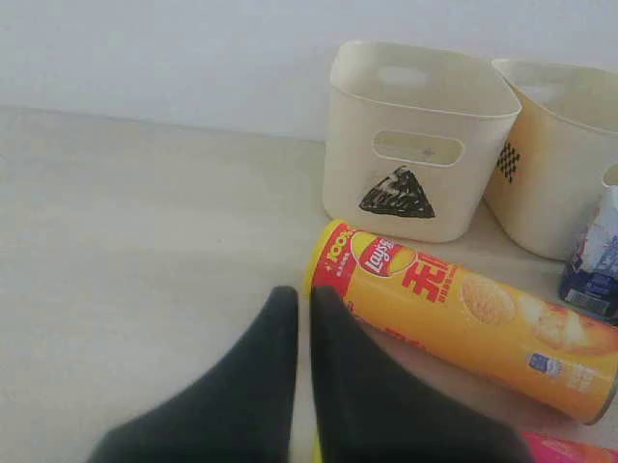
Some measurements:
Question: distance the yellow tube at 463,318 and the triangle bin at 415,144
A) 18.6 in
B) 8.9 in
Answer: B

Question: From where this photo was taken, how far away is pixel 595,246?
A) 33.6 in
B) 15.0 in
C) 22.5 in
D) 10.0 in
Answer: B

Question: Guess how far the yellow tube at 463,318 is from the lens.
A) 12.8 in
B) 7.5 in
Answer: A

Question: What's the length of the vector from pixel 88,340 to pixel 272,99?
A) 28.0 in
B) 16.2 in
C) 9.4 in
D) 5.4 in
Answer: B

Question: How far away from the viewer does the triangle bin at 415,144 sit?
A) 19.6 in
B) 93.2 in
C) 42.8 in
Answer: A

Question: pixel 247,254 vs pixel 228,332, which is further away
A) pixel 247,254
B) pixel 228,332
Answer: A

